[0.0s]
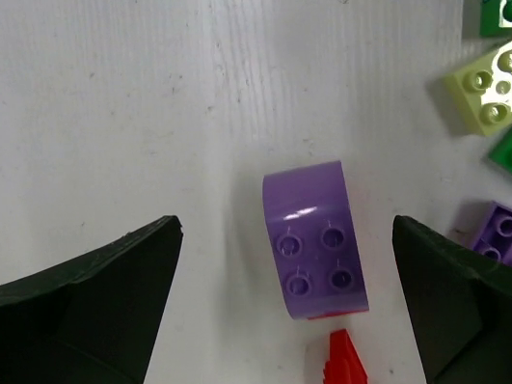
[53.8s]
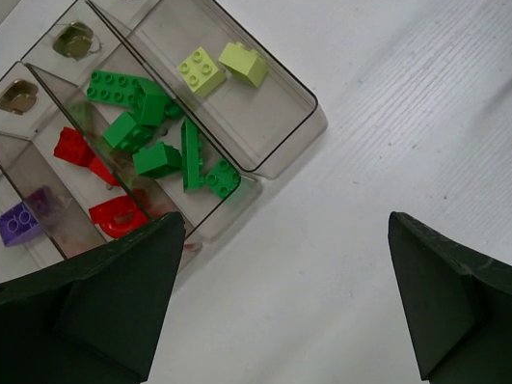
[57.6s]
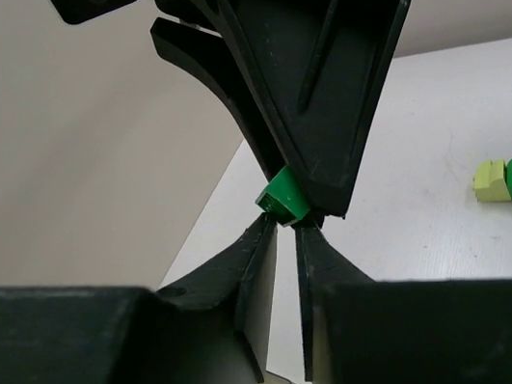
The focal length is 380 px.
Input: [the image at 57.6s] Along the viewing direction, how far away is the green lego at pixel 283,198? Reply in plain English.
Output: The camera sees the green lego at pixel 283,198 at a depth of 12.6 cm.
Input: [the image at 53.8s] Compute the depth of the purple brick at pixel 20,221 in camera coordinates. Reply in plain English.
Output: The estimated depth of the purple brick at pixel 20,221 from the camera is 36.6 cm.
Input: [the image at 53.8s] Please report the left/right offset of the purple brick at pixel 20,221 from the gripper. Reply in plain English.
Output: Laterally, the purple brick at pixel 20,221 lies away from the gripper tips by 26.6 cm left.
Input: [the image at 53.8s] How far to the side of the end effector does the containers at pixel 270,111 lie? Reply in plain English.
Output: The side-to-side move that centers the gripper on the containers at pixel 270,111 is 1.9 cm left.
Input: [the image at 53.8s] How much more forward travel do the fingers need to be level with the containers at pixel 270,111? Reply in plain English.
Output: Only counting the approach direction, the containers at pixel 270,111 is forward of the fingertip plane by 18.5 cm.
